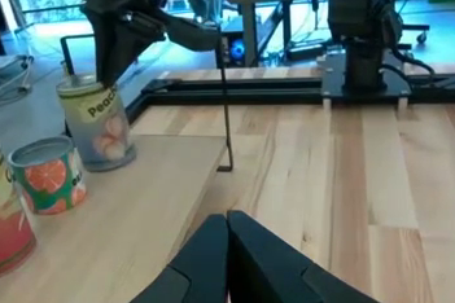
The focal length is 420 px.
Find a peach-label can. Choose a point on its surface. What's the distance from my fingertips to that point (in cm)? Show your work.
Where the fingertips would meet: at (223, 229), depth ≈ 11.0 cm
Peach-label can: at (97, 115), depth ≈ 46.1 cm
Ahead = object depth - fingertip depth = 46.1 - 11.0 = 35.1 cm
Right of the fingertips ≈ -10.5 cm
Down from the fingertips ≈ -6.4 cm
Distance = sqrt(ahead^2 + right^2 + down^2) = sqrt(35.1^2 + (-10.5)^2 + (-6.4)^2) = 37.2 cm
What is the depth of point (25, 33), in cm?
484.4
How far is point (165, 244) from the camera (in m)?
0.36
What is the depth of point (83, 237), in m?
0.39
